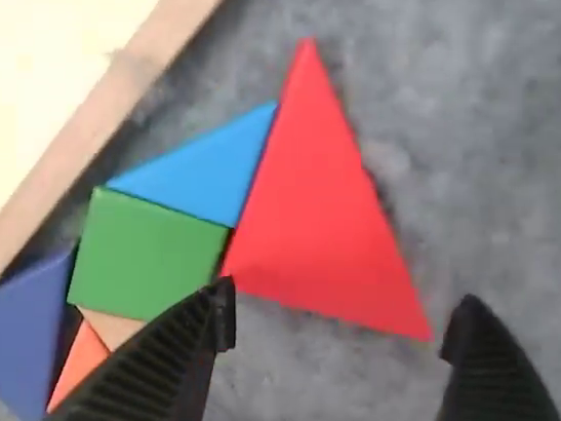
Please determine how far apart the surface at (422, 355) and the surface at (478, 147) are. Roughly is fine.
Roughly 3 in.
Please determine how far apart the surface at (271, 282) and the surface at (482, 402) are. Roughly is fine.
Roughly 2 in.
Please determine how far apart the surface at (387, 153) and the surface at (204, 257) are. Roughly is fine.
Roughly 2 in.
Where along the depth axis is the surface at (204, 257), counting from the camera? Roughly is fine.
Roughly 5 in.
